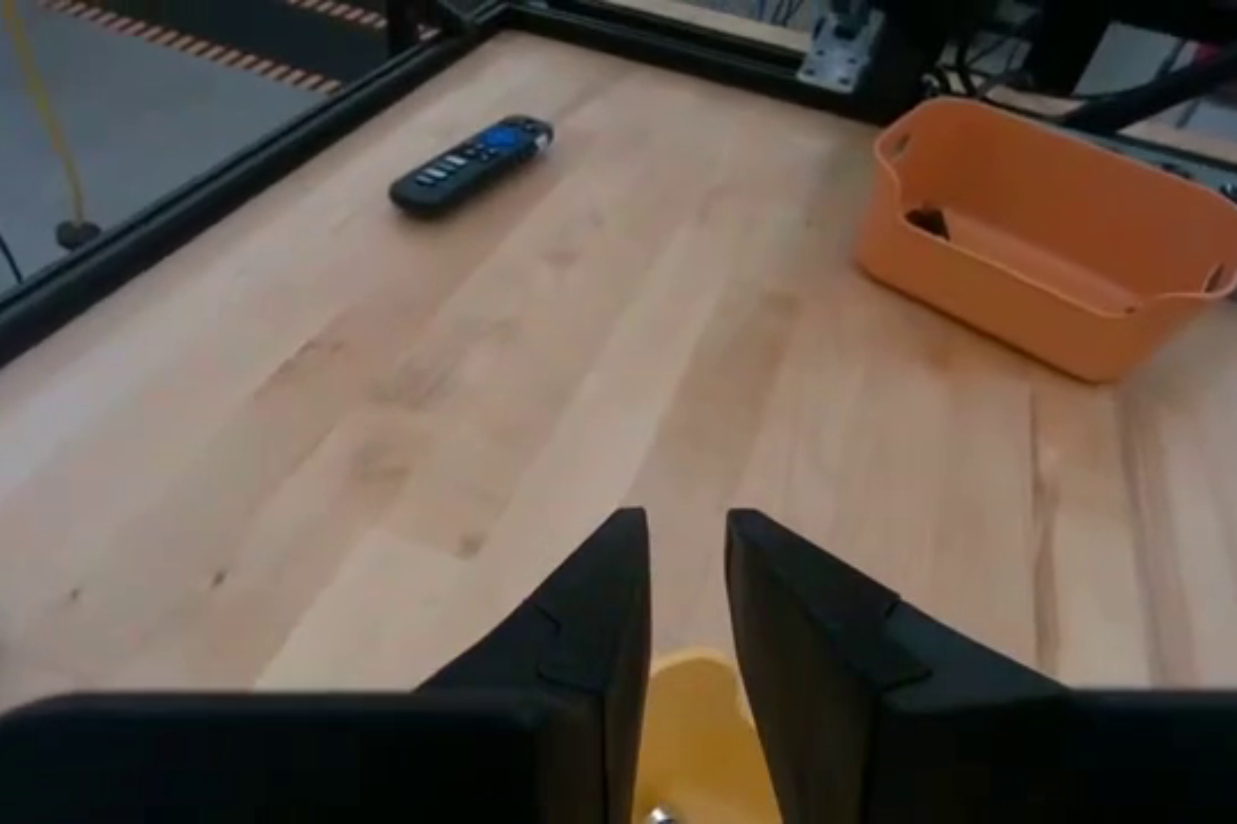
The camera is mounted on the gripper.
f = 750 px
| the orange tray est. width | 181 mm. |
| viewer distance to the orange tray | 504 mm. |
